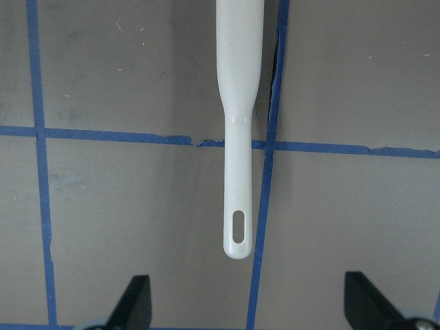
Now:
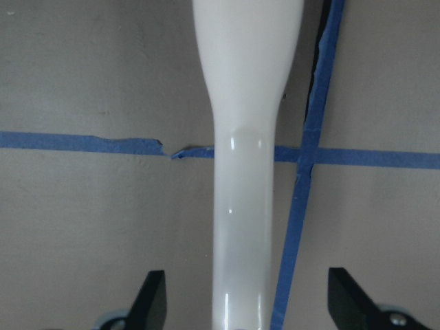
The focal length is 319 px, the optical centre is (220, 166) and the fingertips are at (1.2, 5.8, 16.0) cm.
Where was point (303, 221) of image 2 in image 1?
[270, 185]
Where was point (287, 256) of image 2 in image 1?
[262, 209]
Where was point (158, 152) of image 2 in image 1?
[189, 143]
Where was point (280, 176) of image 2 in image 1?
[255, 157]
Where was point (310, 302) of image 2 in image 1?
[277, 244]
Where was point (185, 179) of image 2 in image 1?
[202, 159]
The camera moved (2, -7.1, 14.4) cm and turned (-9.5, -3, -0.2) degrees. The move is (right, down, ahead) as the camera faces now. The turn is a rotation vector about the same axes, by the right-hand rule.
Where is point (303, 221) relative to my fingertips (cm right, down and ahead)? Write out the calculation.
Match in image 1: (270, 185)
Lens distortion: small
With the camera's turn undone = (270, 185) rotated by (9.5, 3, 0.2) degrees = (288, 132)
Shift in y = 132 - 221 = -89 px
Pixels from centre = 132 - 166 = -34 px
Depth = (focal length × move down - pixels from centre × move ahead) / shift = (319 × (-7.1) - (-34) × 14.4) / (-89) = (-2264.9 - (-489.6)) / (-89) = -1775.3 / (-89) = 19.9 cm
Right of the camera = (x - centre x) × depth / focal length = (303 - 220) × 19.9 / 319 = 5.2 cm
Down from the camera = (y - centre y) × depth / focal length = (221 - 166) × 19.9 / 319 = 3.4 cm
Offset = (right, down, depth) - fingertips = (5.2, 3.4, 19.9) - (1.2, 5.8, 16.0) = (4.0, -2.4, 3.9) cm
Would closing now pinch that exact spot? no
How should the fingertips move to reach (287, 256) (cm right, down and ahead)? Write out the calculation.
Match in image 1: (262, 209)
Lens distortion: small
With the camera's turn undone = (262, 209) rotated by (9.5, 3, 0.2) degrees = (279, 156)
Shift in y = 156 - 256 = -100 px
Pixels from centre = 156 - 166 = -10 px
Depth = (focal length × move down - pixels from centre × move ahead) / shift = (319 × (-7.1) - (-10) × 14.4) / (-100) = (-2264.9 - (-144)) / (-100) = -2120.9 / (-100) = 21.2 cm
Right of the camera = (x - centre x) × depth / focal length = (287 - 220) × 21.2 / 319 = 4.5 cm
Down from the camera = (y - centre y) × depth / focal length = (256 - 166) × 21.2 / 319 = 6.0 cm
Offset = (right, down, depth) - fingertips = (4.5, 6.0, 21.2) - (1.2, 5.8, 16.0) = (3.3, 0.2, 5.2) cm
Would closing now pinch that exact spot? no
